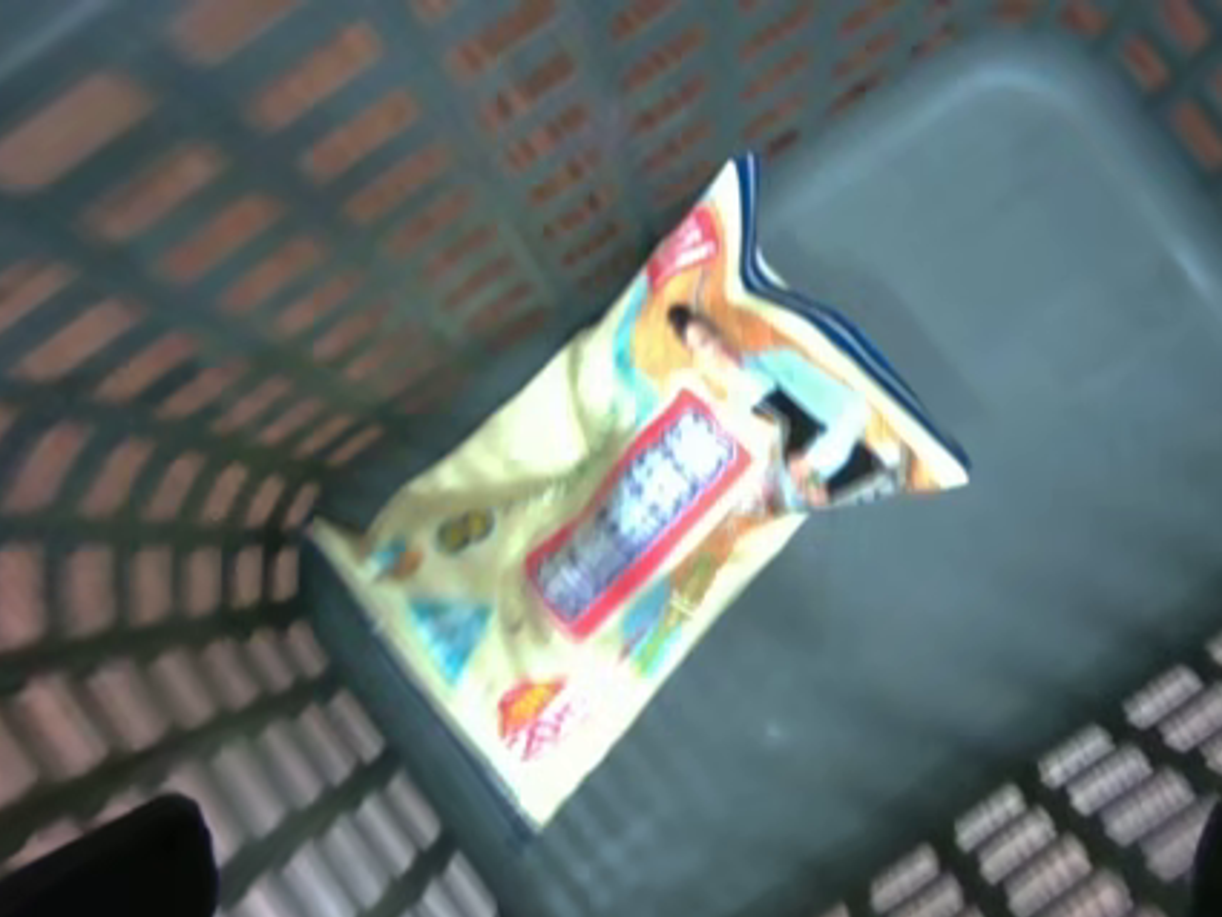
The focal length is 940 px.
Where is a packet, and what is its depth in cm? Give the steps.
Pixel: (717, 418)
Opposite edges: (412, 676), (847, 322)
Span in the image = √((847 - 412)² + (676 - 322)²) = 561 px
Actual span ≈ 18.7 cm
Distance = focal length · actual span / span in the image = 940 · 18.7 / 561 = 31.3 cm
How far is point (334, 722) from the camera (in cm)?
29.5
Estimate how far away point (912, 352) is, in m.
0.329
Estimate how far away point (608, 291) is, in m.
0.316
